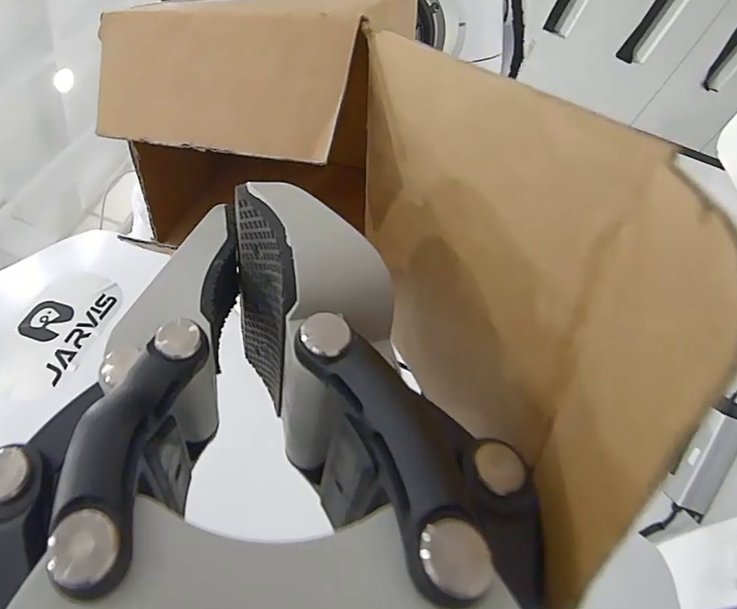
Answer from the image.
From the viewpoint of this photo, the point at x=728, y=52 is 819 millimetres away.
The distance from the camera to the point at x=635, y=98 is 911 millimetres.
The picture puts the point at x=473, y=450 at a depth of 81 millimetres.
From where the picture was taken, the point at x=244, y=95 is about 120 millimetres away.
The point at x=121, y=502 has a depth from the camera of 63 millimetres.
